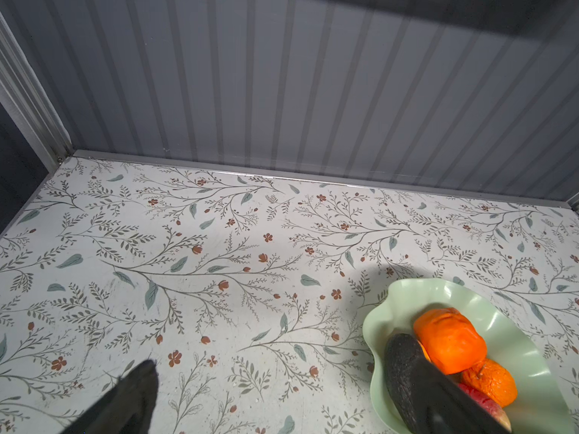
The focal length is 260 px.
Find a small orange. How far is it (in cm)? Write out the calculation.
Pixel: (488, 378)
Endpoints: (484, 393), (501, 365)
Size in the image = √((501 - 484)² + (393 - 365)²) = 33 px
Physical size ≈ 3.7 cm
Depth = focal length × physical size / size in the image = 260 × 3.7 / 33 = 29.2 cm
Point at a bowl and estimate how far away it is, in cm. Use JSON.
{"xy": [539, 414], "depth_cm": 29.0}
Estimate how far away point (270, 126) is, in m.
0.502
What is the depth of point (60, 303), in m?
0.334
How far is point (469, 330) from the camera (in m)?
0.305
